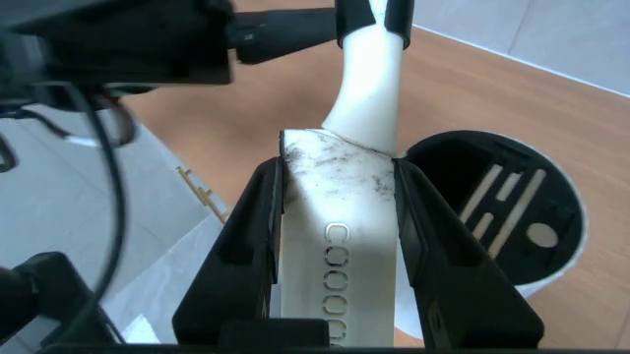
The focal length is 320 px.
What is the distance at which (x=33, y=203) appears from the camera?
865 millimetres

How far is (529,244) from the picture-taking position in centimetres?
24.1

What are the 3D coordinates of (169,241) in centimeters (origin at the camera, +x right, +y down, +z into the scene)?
(-57.1, 26.3, 128.3)

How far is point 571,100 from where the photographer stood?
0.590 m

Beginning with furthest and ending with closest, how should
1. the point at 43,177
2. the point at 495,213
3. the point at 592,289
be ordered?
the point at 43,177
the point at 592,289
the point at 495,213

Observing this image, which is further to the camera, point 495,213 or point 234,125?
point 234,125

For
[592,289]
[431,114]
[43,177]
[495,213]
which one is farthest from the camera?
[43,177]

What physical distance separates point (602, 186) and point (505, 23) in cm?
34.4

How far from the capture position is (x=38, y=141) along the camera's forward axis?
2.640 ft

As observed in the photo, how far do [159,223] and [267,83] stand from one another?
0.763m

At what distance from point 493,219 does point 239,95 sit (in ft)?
1.992

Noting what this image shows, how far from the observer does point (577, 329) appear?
376 mm

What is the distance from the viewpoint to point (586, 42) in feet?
1.786

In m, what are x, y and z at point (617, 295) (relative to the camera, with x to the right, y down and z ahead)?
(0.378, 0.148, 0.393)

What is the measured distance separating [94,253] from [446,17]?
4.064 feet

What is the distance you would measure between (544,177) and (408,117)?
37.1 centimetres

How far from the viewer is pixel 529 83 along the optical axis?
0.630 m

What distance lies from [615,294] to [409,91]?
0.452 metres

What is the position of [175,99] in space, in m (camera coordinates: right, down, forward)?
(-0.322, -0.180, 0.755)

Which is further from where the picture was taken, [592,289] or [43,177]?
[43,177]

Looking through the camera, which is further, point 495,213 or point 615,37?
point 615,37

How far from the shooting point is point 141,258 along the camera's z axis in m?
1.214

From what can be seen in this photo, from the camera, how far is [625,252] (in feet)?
1.388
